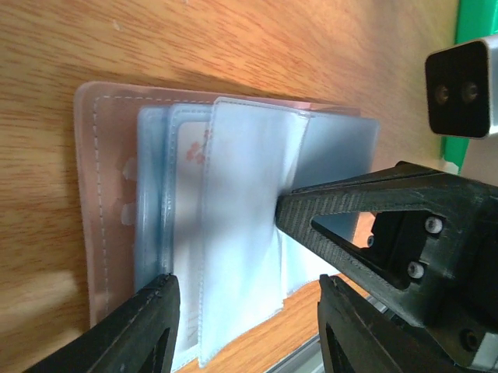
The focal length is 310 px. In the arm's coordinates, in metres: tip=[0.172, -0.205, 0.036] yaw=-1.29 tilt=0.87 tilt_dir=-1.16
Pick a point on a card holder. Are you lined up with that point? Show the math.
Card holder: at (233, 233)
Going straight down, the gripper lands at: (209, 268)
Offset right in the image: about 0.013 m
Offset up in the image: about 0.009 m
Image right, in the arm's axes = (cos(yaw), sin(yaw)) = (cos(-1.29), sin(-1.29)) = (0.277, -0.961)
Image up, in the arm's axes = (-sin(yaw), cos(yaw)) = (0.961, 0.277)
Move = offset right * image right + offset up * image up = 0.013 * (0.277, -0.961) + 0.009 * (0.961, 0.277) = (0.012, -0.010) m
New position = tip + move = (0.172, -0.205) + (0.012, -0.010) = (0.184, -0.215) m
Distance to move = sqrt(0.012^2 + (-0.010)^2) = 0.016 m
Lined up (within 0.02 m)? 0.016 < 0.02, so yes
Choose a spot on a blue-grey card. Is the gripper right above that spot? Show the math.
Blue-grey card: at (338, 151)
Going straight down, the gripper lands at: (209, 268)
Offset right in the image: about 0.079 m
Offset up in the image: about 0.028 m
Image right, in the arm's axes = (cos(yaw), sin(yaw)) = (cos(-1.29), sin(-1.29)) = (0.277, -0.961)
Image up, in the arm's axes = (-sin(yaw), cos(yaw)) = (0.961, 0.277)
Move = offset right * image right + offset up * image up = 0.079 * (0.277, -0.961) + 0.028 * (0.961, 0.277) = (0.049, -0.068) m
New position = tip + move = (0.172, -0.205) + (0.049, -0.068) = (0.221, -0.273) m
Distance to move = sqrt(0.049^2 + (-0.068)^2) = 0.084 m
Lined up (within 0.02 m)? 0.084 >= 0.02, so no
